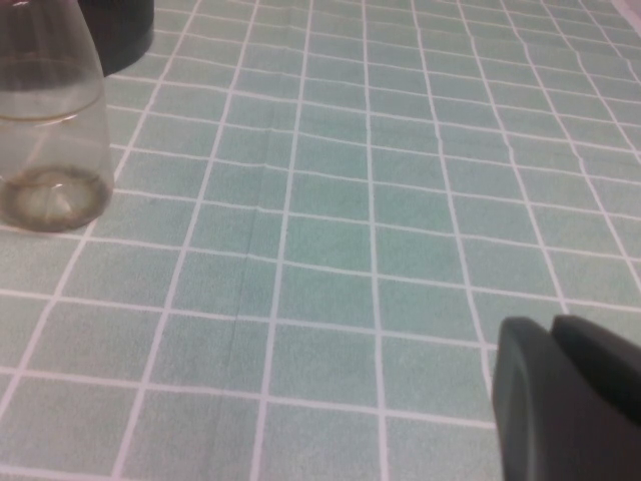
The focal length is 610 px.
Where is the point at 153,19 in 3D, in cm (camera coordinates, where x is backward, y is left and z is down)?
(-46.5, 12.5, -17.8)

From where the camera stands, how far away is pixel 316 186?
13.92 inches

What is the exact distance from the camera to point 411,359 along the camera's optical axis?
0.874ft

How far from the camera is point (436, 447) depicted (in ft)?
0.77

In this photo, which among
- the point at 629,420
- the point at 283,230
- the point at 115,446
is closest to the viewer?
the point at 629,420

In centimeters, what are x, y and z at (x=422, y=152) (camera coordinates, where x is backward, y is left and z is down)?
(-39.4, -6.7, -6.5)

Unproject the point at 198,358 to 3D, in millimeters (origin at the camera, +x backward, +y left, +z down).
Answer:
(-254, 50, 44)

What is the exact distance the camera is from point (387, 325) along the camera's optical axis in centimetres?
28.0

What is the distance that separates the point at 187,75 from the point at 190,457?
297 mm

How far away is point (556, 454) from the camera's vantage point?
7.1cm

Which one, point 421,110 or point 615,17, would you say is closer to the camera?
point 421,110

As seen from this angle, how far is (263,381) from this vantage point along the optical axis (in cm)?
24.9

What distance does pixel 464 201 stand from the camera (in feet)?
1.18

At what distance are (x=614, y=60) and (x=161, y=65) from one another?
389mm

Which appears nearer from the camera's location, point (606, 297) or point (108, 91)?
point (606, 297)

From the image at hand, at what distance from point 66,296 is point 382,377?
0.14m

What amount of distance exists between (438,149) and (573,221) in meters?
0.10

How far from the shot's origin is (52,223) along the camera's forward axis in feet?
0.97

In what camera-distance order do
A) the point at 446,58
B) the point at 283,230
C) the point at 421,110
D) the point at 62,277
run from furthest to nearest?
the point at 446,58 → the point at 421,110 → the point at 283,230 → the point at 62,277

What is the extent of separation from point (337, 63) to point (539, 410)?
0.43 meters

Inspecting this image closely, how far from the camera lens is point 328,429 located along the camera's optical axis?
0.24 meters

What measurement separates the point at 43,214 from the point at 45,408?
0.10 metres

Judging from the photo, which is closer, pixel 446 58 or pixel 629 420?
pixel 629 420
